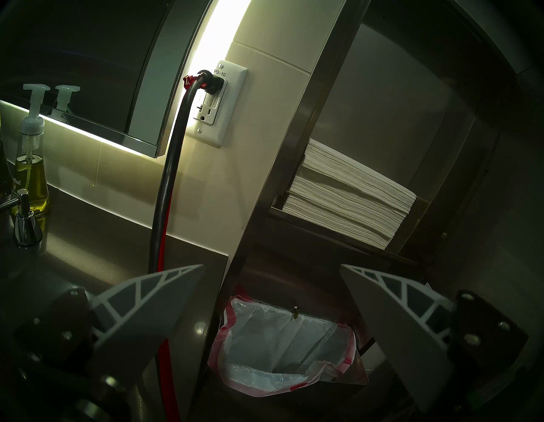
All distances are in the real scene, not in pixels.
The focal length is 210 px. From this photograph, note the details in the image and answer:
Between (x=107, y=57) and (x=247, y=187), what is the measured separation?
271 mm

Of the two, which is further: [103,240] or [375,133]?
[375,133]

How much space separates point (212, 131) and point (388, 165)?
1.117ft

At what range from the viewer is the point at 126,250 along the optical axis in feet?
0.96

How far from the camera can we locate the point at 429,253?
40.6cm

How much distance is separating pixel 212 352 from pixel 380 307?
39.6 centimetres

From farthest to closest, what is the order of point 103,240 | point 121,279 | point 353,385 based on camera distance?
1. point 353,385
2. point 103,240
3. point 121,279

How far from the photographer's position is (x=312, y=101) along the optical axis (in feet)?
0.95

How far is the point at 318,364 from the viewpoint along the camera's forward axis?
43.3 cm

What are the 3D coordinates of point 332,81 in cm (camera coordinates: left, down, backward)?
(-9.1, -18.8, -28.5)

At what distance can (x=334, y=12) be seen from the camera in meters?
0.25

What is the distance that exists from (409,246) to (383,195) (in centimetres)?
13.4

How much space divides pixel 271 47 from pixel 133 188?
1.019ft

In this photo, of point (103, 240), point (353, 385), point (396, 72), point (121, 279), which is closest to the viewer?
point (121, 279)

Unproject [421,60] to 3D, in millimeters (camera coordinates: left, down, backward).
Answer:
(-284, -282, -317)

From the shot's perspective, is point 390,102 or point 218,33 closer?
point 218,33

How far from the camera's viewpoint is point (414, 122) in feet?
1.21

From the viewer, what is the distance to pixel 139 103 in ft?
0.76

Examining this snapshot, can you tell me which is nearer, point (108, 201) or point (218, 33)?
point (218, 33)

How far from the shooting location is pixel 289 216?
1.219 ft

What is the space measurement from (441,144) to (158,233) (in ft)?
1.63

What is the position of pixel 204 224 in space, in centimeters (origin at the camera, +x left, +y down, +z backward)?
(11.5, 2.6, -36.0)

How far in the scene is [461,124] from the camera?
13.02 inches
